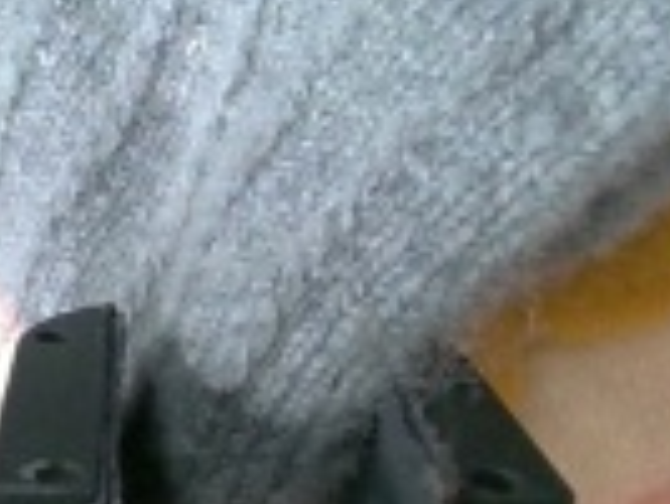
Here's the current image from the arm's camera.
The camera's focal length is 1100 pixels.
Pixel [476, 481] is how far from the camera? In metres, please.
0.068 metres
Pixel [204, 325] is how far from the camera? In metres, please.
0.086 metres
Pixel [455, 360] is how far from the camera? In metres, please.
0.084 metres
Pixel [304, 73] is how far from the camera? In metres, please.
0.087 metres
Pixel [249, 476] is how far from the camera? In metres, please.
0.084 metres
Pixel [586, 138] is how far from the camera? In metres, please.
0.079 metres
